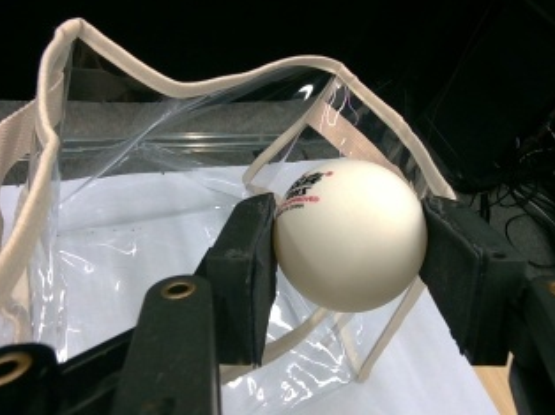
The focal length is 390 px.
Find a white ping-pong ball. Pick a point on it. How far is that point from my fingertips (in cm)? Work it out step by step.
Where the fingertips would meet: at (347, 225), depth ~ 11.2 cm
White ping-pong ball: at (350, 230), depth ~ 8.6 cm
Forward = object depth - fingertip depth = 8.6 - 11.2 = -2.6 cm
Right of the fingertips ~ -0.1 cm
Down from the fingertips ~ 0.0 cm
Distance = sqrt(forward**2 + right**2 + down**2) = sqrt((-2.6)**2 + (-0.1)**2 + 0.0**2) = 2.6 cm
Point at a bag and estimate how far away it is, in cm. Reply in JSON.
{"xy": [103, 216], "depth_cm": 36.2}
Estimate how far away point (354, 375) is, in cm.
34.6
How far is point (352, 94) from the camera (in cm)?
33.4
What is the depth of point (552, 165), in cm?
177.0
